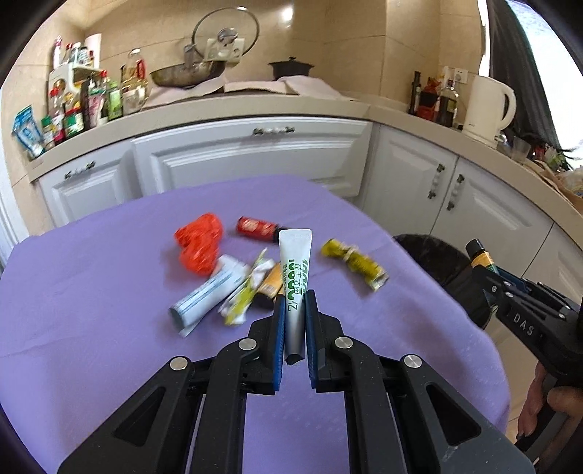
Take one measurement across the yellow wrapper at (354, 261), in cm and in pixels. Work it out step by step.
Real size ≈ 8.4 cm
Edge pixels: (326, 242), (384, 282)
Apparent size = sqrt((384 - 326)^2 + (282 - 242)^2) = 70 px
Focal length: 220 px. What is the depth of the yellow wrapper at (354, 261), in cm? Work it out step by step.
Distance from the camera = focal length * real size / apparent size = 220 * 8.4 / 70 = 26.4 cm
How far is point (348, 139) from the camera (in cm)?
70.8
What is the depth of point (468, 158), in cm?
43.4
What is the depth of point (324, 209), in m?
0.36
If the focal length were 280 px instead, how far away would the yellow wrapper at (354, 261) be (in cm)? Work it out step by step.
Distance from the camera = focal length * real size / apparent size = 280 * 8.4 / 70 = 33.6 cm
